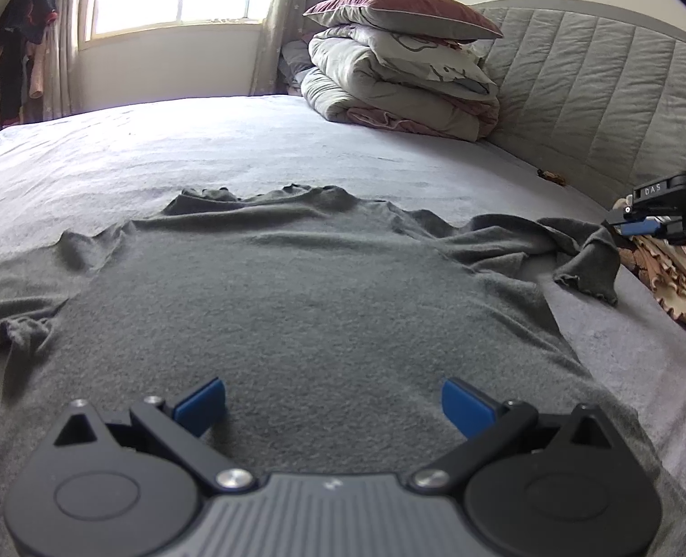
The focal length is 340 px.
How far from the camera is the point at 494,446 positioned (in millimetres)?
67

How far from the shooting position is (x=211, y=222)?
284 mm

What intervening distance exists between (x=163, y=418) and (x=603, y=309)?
1.256 ft

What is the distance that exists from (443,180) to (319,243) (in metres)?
0.323

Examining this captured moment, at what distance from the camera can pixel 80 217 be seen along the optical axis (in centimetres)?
27.6

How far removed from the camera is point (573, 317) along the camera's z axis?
25.8 centimetres

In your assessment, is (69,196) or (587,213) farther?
(587,213)

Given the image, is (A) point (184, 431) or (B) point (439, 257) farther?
(B) point (439, 257)

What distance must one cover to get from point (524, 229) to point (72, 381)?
1.369 feet

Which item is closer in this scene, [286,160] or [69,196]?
[69,196]

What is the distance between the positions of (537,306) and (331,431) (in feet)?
0.628

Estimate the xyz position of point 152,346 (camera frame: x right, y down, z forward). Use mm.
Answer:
(-106, 37, 164)

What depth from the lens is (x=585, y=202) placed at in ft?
2.090

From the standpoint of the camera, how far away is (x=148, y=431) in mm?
70

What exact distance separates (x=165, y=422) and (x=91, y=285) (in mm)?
180

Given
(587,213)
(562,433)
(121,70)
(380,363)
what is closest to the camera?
(562,433)

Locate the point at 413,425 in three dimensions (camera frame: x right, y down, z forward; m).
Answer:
(0.035, 0.071, 0.151)

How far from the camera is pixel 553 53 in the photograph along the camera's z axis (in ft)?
2.419

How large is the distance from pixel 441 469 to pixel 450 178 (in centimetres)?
54.8

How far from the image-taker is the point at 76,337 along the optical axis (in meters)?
0.155

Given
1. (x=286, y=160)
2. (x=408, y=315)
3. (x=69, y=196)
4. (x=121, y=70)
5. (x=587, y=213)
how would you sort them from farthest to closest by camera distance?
(x=121, y=70) > (x=587, y=213) > (x=286, y=160) > (x=69, y=196) > (x=408, y=315)

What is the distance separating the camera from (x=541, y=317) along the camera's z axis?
233mm

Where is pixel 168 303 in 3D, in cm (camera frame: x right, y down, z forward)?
(-11.1, 1.5, 19.5)
